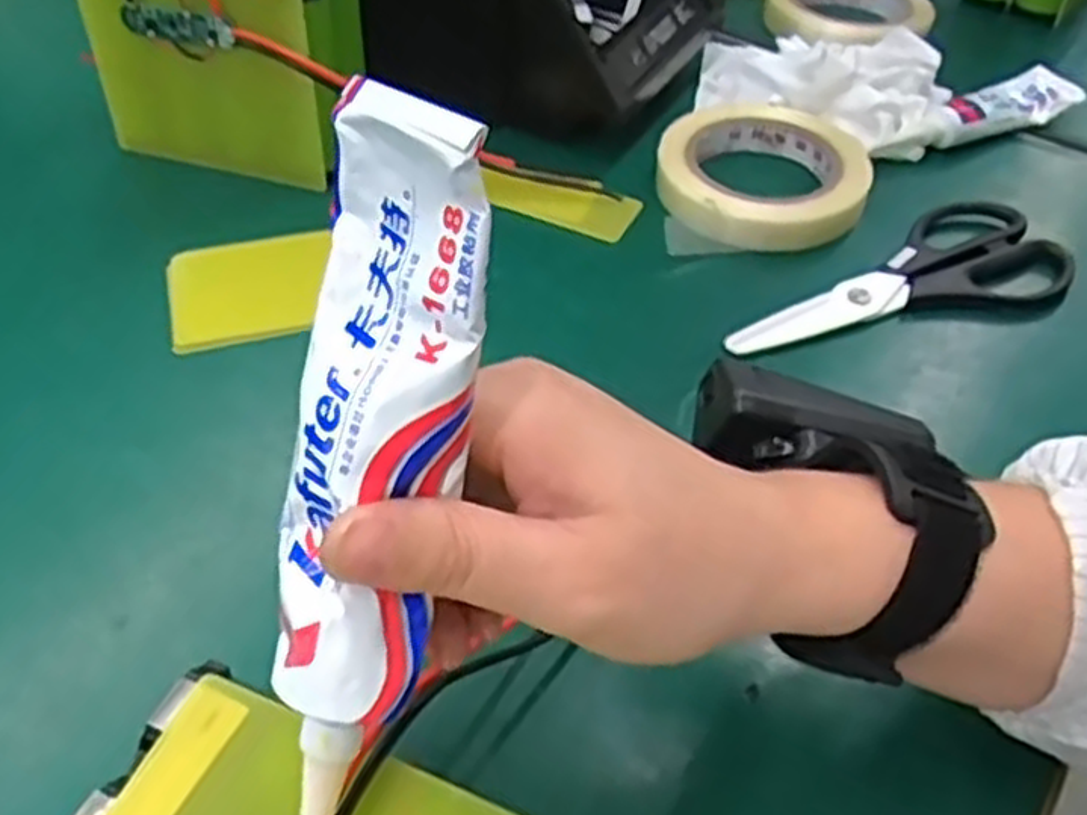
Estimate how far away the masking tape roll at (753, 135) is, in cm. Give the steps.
Opposite edges: (655, 178), (872, 178)
Actual size ≈ 12.0 cm
Size in the image = 872 − 655 = 217 px
Focal length ≈ 1030 px
Depth = focal length × actual size / size in the image = 1030 × 12.0 / 217 = 57.0 cm
